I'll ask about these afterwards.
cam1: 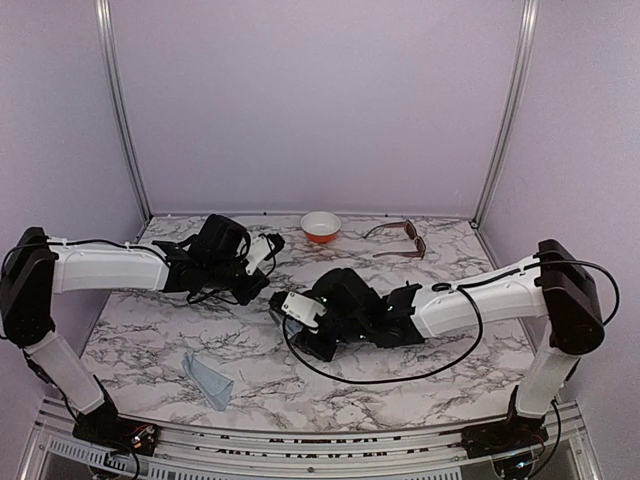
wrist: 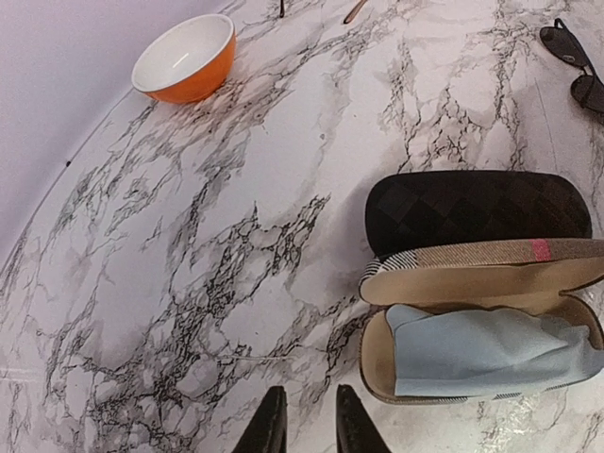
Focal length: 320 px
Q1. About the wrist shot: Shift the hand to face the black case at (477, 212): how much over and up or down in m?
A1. 0.097 meters to the right, then 0.028 meters up

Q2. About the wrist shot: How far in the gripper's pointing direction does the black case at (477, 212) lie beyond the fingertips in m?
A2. 0.095 meters

